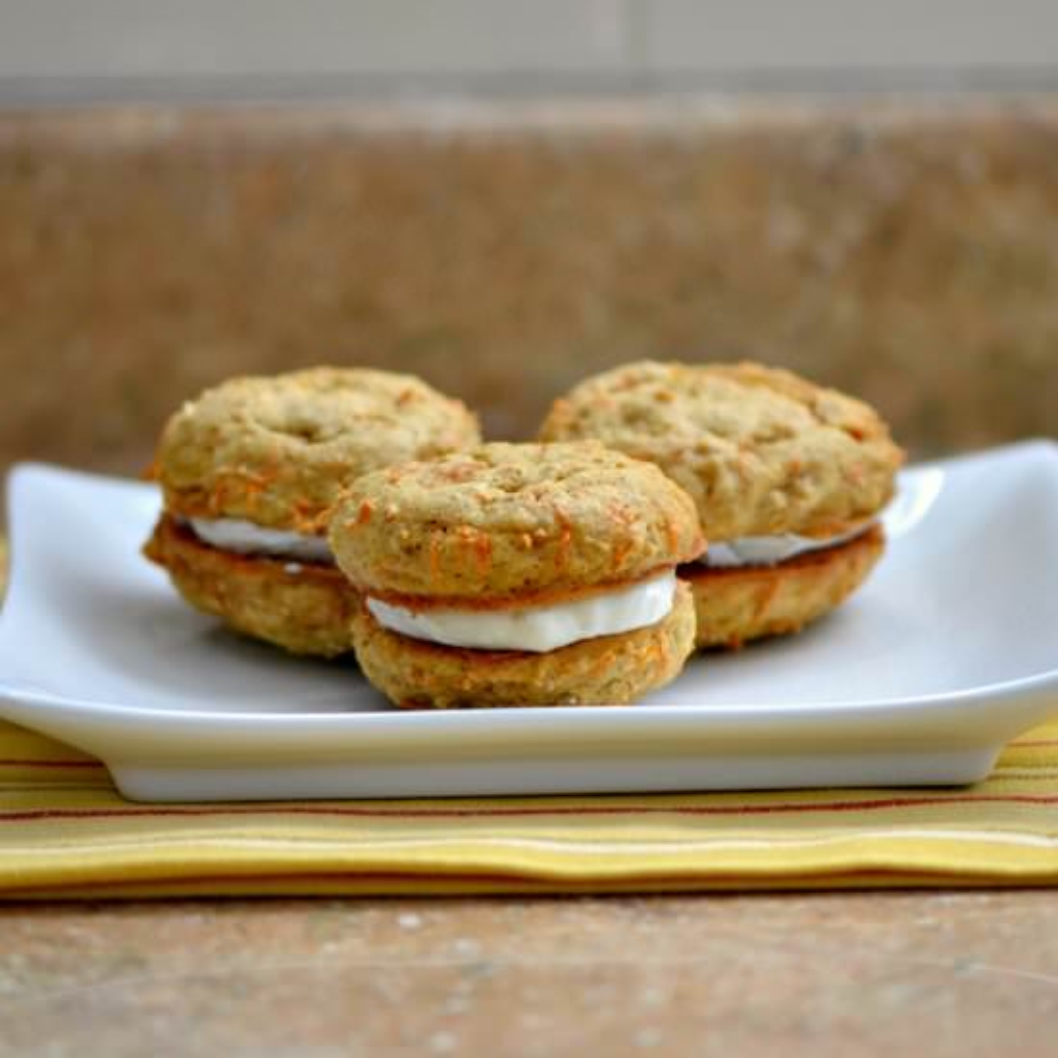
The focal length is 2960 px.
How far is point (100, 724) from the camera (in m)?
0.498
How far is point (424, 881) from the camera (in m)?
0.473
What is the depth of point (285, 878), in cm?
47.4
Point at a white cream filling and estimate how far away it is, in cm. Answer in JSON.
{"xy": [537, 620], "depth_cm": 51.4}
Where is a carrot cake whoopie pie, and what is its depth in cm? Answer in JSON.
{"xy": [518, 578], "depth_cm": 51.0}
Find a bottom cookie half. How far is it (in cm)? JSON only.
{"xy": [528, 670], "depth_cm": 51.5}
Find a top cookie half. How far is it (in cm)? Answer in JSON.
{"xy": [510, 524], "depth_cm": 51.1}
